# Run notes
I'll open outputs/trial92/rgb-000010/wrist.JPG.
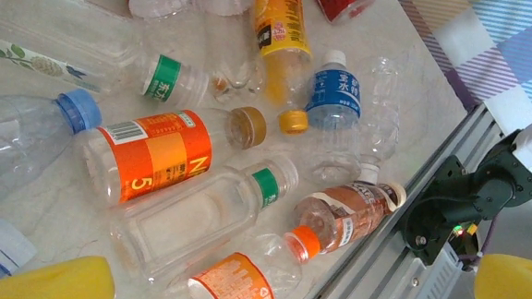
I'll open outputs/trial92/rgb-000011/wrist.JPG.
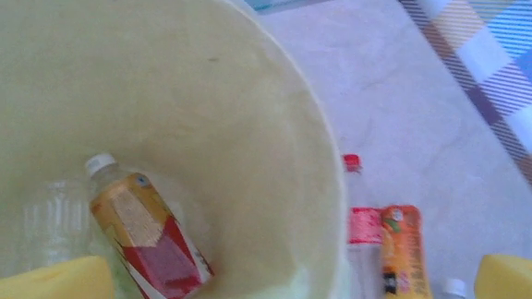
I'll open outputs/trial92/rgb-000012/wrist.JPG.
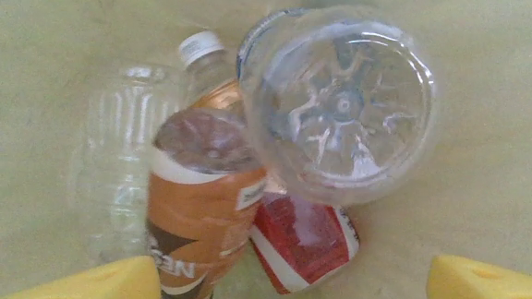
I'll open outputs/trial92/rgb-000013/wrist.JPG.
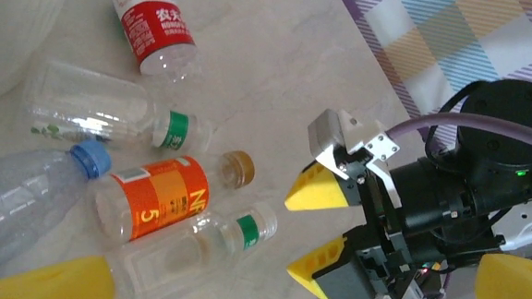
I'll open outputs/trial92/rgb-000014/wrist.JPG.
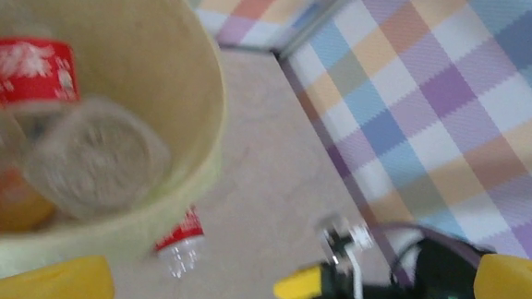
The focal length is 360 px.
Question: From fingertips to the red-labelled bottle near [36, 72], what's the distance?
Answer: 0.251 metres

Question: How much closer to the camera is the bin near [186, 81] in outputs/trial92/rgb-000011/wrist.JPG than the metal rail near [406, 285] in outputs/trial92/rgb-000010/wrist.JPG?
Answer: 0.164 metres

